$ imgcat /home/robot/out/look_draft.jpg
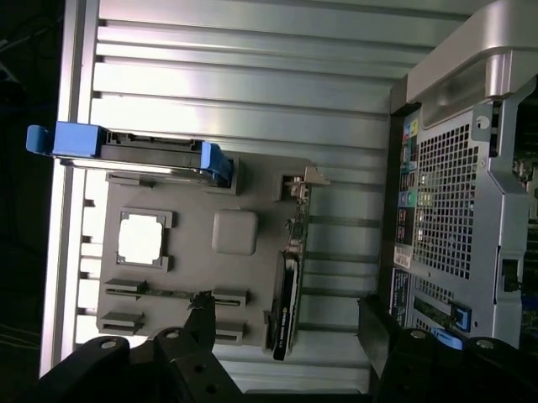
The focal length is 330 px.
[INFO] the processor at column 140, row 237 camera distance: 0.34 meters.
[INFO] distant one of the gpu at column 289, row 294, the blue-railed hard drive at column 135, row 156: The gpu.
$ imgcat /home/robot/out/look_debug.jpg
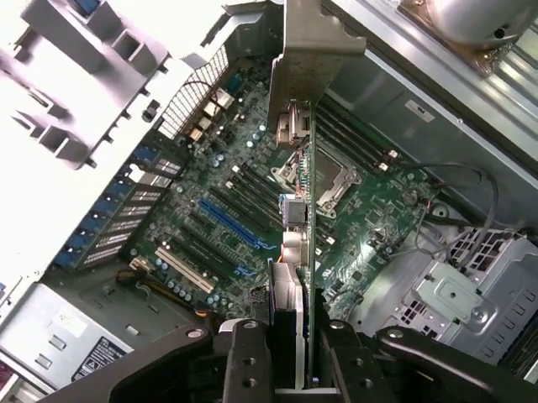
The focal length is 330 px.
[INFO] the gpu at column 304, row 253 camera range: 0.13 meters.
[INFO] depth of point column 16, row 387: 0.44 meters.
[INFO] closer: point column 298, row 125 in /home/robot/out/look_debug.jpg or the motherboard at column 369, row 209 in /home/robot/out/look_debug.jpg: Point column 298, row 125 in /home/robot/out/look_debug.jpg.
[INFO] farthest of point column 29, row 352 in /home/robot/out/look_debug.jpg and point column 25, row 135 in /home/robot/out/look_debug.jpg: Point column 25, row 135 in /home/robot/out/look_debug.jpg.
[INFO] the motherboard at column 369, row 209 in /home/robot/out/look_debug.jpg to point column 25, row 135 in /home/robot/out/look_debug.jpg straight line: 0.47 meters.
